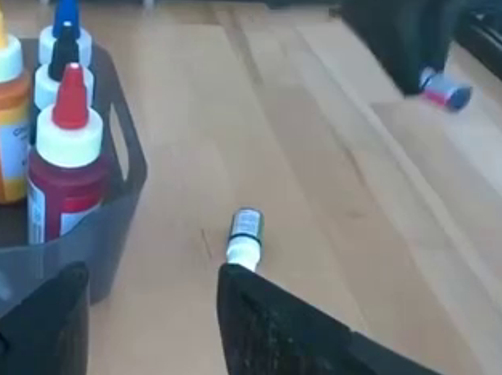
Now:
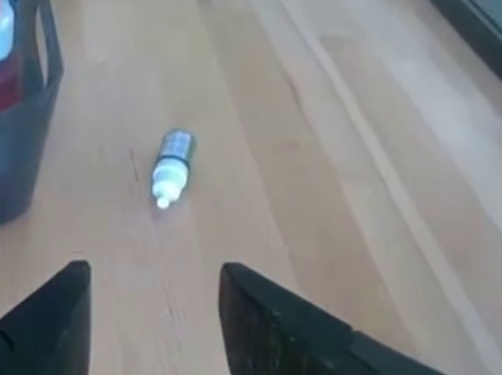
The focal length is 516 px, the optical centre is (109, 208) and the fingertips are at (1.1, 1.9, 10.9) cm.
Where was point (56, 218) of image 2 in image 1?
[137, 300]
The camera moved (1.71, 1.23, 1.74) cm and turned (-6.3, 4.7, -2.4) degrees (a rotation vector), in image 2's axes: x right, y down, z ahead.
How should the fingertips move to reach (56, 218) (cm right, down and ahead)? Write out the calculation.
In image 1: (137, 300)
Lens distortion: small
With the camera's turn undone = (137, 300) rotated by (6.3, -4.7, 2.4) degrees = (92, 242)
Shift in x = 92 - 56 = 36 px
Pixels from centre = 92 - 109 = -17 px
Depth = (focal length × move right - pixels from centre × move ahead) / shift = (516 × 1.71 - (-17) × 1.74) / 36 = (882.36 - (-29.58)) / 36 = 911.94 / 36 = 25.3 cm
Right of the camera = (x - centre x) × depth / focal length = (56 - 109) × 25.3 / 516 = -2.6 cm
Down from the camera = (y - centre y) × depth / focal length = (218 - 208) × 25.3 / 516 = 0.5 cm
Offset = (right, down, depth) - fingertips = (-2.6, 0.5, 25.3) - (1.1, 1.9, 10.9) = (-3.7, -1.4, 14.4) cm
Would closing now pinch that exact spot? no
